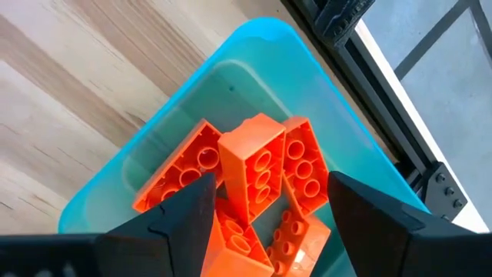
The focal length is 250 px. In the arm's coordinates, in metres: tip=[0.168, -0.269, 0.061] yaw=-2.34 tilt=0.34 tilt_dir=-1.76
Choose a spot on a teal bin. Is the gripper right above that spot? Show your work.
Teal bin: pixel (262, 76)
Going straight down, the gripper lands at: (256, 165)
Error right in the image: about 0.018 m
Error up in the image: about 0.050 m
Image right, in the arm's axes = (cos(yaw), sin(yaw)) = (cos(-2.34), sin(-2.34)) = (-0.696, -0.718)
Image up, in the arm's axes = (-sin(yaw), cos(yaw)) = (0.718, -0.696)
Move = error right * image right + error up * image up = 0.018 * (-0.696, -0.718) + 0.050 * (0.718, -0.696) = (0.023, -0.048) m
Target = tip + move = (0.168, -0.269) + (0.023, -0.048) = (0.191, -0.317) m
Length of the move = sqrt(0.023^2 + (-0.048)^2) = 0.053 m
Lined up (within 0.02 m)? 0.053 >= 0.02, so no
